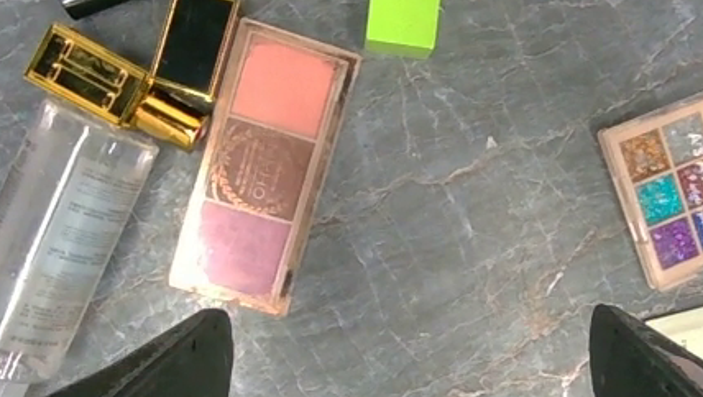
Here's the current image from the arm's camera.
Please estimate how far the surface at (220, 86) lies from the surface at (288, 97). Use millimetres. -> Approximately 25 mm.
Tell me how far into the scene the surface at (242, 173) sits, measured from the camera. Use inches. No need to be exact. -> Approximately 11 in.
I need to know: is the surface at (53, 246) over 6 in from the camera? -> Yep.
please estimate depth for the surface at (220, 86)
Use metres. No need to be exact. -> Approximately 0.27 m.
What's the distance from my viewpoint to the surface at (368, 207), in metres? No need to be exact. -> Approximately 0.28 m.
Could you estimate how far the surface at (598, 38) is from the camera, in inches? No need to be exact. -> Approximately 11 in.
